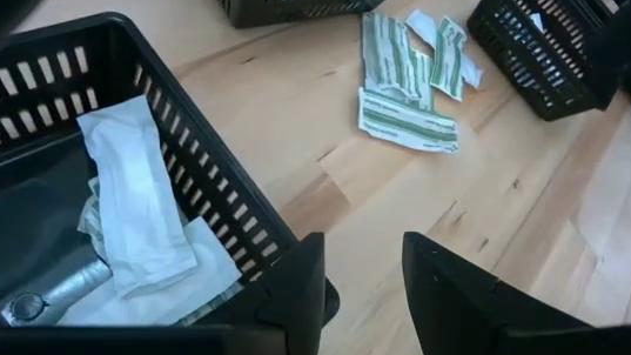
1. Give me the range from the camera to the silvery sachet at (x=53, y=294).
15.7 centimeters.
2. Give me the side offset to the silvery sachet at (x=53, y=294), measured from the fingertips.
Left: 12.7 centimeters.
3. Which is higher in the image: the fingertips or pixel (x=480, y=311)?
The fingertips.
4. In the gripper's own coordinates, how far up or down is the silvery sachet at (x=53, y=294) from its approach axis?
Down: 4.1 centimeters.
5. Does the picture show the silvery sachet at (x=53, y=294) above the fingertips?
No.
